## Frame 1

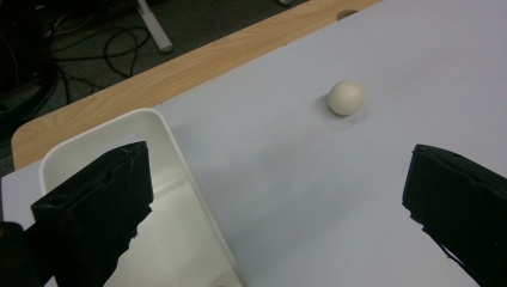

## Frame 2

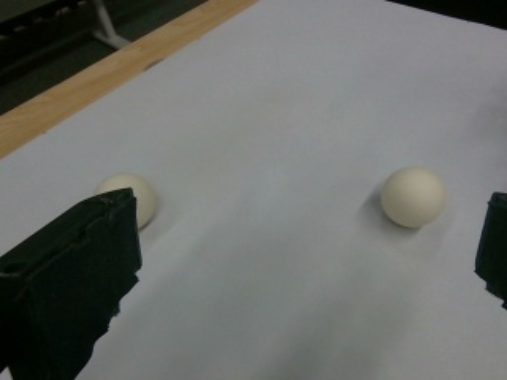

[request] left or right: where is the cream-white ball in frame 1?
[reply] right
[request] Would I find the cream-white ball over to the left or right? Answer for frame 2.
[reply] right
